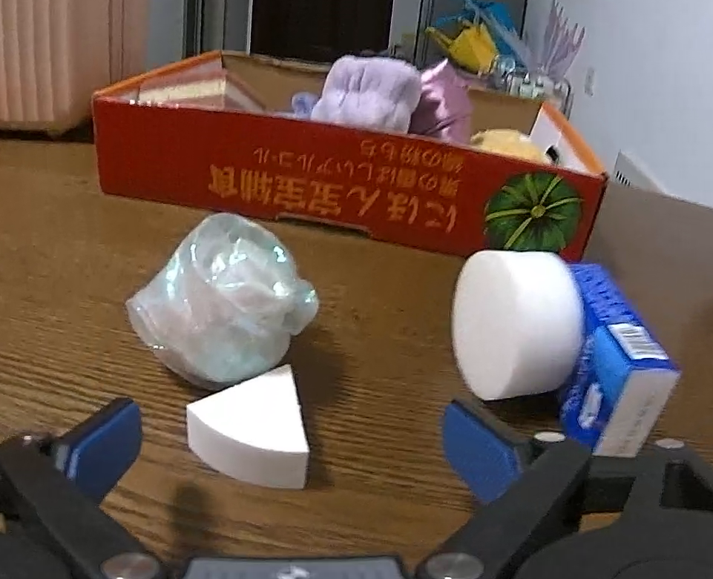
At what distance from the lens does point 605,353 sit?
18.4 cm

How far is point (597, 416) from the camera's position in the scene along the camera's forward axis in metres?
0.186

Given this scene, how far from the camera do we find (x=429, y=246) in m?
0.334

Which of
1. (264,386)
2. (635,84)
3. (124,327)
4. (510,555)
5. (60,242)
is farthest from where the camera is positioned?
(635,84)

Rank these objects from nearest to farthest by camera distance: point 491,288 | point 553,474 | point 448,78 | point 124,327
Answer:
point 553,474
point 491,288
point 124,327
point 448,78

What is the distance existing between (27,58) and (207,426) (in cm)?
40.9

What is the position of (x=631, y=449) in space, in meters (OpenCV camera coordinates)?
(0.108, 0.062, 0.189)

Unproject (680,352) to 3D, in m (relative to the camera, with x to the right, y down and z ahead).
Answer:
(0.188, 0.037, 0.278)

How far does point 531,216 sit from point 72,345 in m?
0.254

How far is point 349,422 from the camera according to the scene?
0.208m

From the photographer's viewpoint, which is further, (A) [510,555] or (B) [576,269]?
(B) [576,269]

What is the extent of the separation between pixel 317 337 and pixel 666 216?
405 mm

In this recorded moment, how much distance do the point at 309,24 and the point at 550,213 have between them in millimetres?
4592

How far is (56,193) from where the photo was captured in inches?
13.64

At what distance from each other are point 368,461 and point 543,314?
8.3cm

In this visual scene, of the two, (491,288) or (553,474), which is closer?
(553,474)

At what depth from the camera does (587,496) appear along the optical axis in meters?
0.087

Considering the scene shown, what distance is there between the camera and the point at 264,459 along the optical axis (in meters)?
0.168

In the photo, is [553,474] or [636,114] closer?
[553,474]

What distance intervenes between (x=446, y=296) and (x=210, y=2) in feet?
12.672

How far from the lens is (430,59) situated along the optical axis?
2.775 metres

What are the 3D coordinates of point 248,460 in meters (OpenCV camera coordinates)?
(-0.034, 0.056, 0.170)

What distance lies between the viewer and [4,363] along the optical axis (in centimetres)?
20.0
